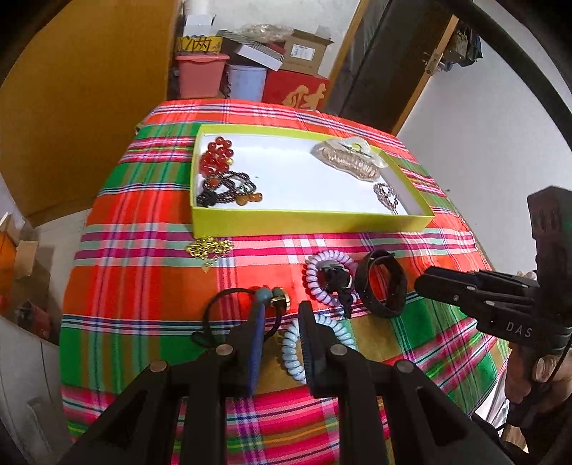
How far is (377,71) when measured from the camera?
1.30 meters

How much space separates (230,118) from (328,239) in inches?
10.58

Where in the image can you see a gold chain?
(209, 248)

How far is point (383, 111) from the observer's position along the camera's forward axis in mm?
1664

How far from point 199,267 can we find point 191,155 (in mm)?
153

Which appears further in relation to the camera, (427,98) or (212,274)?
(427,98)

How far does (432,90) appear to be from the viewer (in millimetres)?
1175

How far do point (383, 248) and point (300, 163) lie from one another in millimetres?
146

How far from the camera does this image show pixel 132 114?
473 mm

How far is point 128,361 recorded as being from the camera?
10.2 centimetres

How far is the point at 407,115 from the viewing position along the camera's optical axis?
36.87 inches

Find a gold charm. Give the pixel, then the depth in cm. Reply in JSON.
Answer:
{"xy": [279, 299], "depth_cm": 13.7}

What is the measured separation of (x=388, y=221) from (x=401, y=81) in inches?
81.45

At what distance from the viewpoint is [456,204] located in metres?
1.36

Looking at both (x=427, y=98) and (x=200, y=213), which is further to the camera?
(x=427, y=98)

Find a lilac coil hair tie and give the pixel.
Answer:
[327,277]

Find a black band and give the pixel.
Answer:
[383, 286]

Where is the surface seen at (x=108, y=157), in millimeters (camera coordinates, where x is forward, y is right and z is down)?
(542, -622, -327)

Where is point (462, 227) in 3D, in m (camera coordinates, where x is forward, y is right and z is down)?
(0.316, 0.342, -0.043)

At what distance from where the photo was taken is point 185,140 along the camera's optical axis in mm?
244

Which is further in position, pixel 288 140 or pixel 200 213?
pixel 288 140
